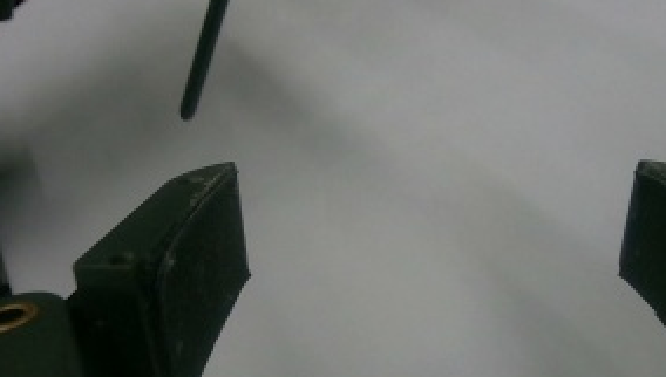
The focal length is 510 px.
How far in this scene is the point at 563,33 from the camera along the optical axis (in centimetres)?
20.2

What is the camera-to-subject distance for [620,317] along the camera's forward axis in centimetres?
13.8

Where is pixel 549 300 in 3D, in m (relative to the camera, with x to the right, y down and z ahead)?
(0.067, 0.035, 0.150)

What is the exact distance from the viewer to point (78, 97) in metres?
0.350

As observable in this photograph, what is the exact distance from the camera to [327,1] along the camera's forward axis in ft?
0.937

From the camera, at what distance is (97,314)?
0.235 ft

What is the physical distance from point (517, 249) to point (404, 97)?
0.089 metres

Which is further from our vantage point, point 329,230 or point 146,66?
point 146,66

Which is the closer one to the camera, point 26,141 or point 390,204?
point 390,204

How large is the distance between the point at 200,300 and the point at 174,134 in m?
0.211

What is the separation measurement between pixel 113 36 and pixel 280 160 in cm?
21.0

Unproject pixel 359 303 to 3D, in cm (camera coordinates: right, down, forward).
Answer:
(1.0, 4.1, 18.0)

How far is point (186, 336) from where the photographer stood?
8.0 centimetres

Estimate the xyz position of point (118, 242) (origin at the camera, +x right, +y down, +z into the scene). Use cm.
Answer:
(-3.0, 0.8, 7.6)

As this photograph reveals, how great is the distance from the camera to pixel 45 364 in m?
0.062

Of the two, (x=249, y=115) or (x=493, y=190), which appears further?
(x=249, y=115)

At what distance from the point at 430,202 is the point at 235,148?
0.108 meters

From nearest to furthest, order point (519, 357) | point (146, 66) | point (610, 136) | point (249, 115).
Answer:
point (519, 357)
point (610, 136)
point (249, 115)
point (146, 66)

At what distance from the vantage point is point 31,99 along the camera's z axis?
1.231 feet

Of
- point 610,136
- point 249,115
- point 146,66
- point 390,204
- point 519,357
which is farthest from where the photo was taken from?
point 146,66

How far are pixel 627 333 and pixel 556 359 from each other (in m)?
0.021

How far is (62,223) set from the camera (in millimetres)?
284

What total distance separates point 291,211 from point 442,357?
9.0 cm
